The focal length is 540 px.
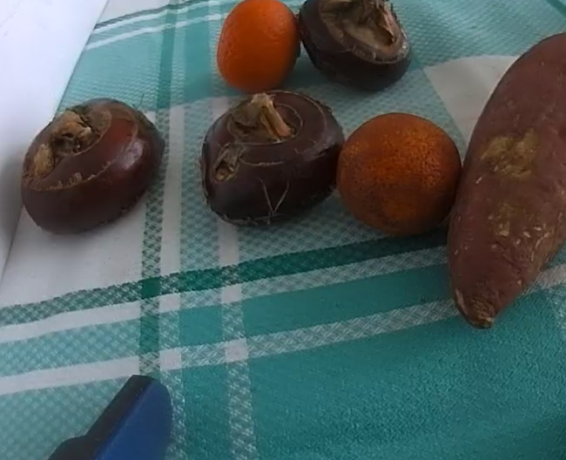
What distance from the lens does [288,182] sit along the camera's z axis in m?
0.14

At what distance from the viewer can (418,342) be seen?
12.0 cm

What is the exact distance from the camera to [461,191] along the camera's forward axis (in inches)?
4.87

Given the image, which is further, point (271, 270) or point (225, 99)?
point (225, 99)

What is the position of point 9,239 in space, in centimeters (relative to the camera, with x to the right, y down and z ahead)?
(-9.2, 0.3, 16.3)

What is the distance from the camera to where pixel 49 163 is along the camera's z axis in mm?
149

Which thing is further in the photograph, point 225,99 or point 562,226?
point 225,99

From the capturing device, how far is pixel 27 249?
16.1cm

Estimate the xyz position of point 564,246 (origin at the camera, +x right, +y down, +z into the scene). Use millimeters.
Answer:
(73, 5, 127)

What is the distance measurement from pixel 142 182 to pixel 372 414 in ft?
0.31

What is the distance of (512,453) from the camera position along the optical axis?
9.8cm

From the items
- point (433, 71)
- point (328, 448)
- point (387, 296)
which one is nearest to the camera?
point (328, 448)

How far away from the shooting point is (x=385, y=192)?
126mm

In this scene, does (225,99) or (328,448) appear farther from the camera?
(225,99)

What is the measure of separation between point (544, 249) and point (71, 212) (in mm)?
127

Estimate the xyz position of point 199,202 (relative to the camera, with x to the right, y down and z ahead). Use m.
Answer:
(-0.025, -0.008, 0.161)

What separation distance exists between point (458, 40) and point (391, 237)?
0.10m

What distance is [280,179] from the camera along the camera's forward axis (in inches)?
5.44

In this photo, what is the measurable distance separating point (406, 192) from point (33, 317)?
10.9 centimetres

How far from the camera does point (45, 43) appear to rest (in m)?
0.20

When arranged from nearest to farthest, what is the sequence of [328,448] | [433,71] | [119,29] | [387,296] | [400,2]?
1. [328,448]
2. [387,296]
3. [433,71]
4. [400,2]
5. [119,29]

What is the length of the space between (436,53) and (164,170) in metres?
0.11
